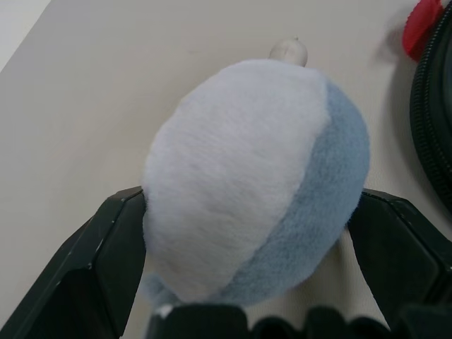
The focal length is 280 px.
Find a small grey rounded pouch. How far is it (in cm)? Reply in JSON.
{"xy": [240, 177], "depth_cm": 7.2}
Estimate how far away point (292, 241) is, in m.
0.073
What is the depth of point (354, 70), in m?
0.136
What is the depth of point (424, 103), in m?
0.110
